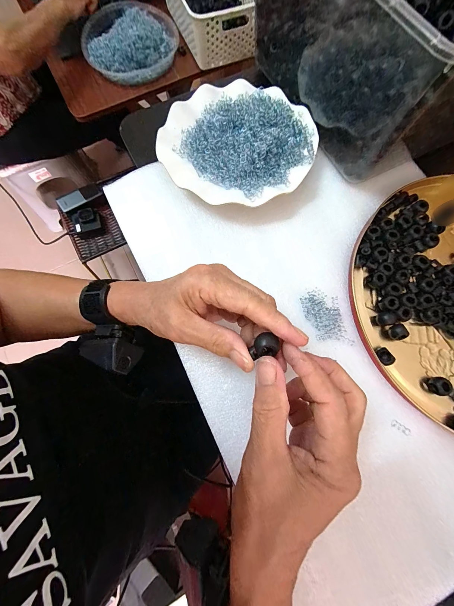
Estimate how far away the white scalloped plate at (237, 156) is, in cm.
30.4
